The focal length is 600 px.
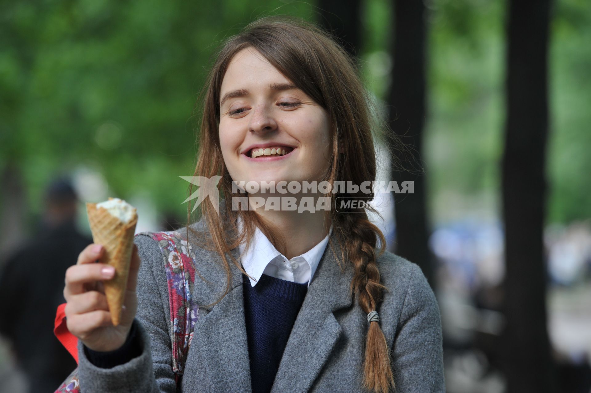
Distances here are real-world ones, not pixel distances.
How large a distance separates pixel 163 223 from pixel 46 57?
161 inches

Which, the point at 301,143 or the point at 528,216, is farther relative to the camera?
the point at 528,216

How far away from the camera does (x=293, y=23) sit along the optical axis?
2.57m

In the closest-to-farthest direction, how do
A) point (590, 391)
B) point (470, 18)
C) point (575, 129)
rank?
point (590, 391), point (470, 18), point (575, 129)

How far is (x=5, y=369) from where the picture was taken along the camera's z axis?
10789 mm

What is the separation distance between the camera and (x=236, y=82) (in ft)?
7.68

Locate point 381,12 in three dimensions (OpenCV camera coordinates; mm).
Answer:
(1542, -3305, 10844)

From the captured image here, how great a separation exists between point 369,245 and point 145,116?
8838 millimetres

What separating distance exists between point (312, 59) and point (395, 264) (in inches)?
35.3

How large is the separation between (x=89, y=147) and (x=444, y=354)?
27.1 ft

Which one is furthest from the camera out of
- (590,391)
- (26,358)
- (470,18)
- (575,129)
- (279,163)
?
(575,129)

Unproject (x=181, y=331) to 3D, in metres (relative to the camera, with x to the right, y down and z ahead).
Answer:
(-0.40, 0.48, 2.13)

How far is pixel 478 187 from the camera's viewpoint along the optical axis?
96.0ft

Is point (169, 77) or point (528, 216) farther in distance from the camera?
point (169, 77)

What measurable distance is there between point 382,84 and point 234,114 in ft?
31.2

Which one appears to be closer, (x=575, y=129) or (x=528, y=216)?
(x=528, y=216)

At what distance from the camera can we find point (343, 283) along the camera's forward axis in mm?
2426

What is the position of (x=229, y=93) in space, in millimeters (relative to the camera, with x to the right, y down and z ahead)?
(-255, -402, 2350)

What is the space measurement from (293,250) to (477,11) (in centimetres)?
859

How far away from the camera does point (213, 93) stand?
2.56 m

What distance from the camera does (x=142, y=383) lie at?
1.79 meters

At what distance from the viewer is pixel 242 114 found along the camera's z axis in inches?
91.7

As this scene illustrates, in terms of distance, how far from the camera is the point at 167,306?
2.11 metres
